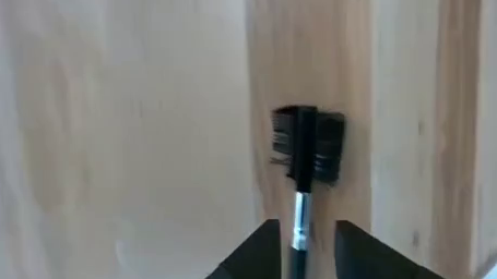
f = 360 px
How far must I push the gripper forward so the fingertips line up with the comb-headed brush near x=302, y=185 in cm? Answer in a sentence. I'd say 1.8 centimetres.
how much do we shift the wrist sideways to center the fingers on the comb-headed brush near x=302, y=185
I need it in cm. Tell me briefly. Close to 0.3 centimetres left.
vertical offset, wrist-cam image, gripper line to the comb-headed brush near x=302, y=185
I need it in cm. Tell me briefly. Should be 1.1 centimetres up.
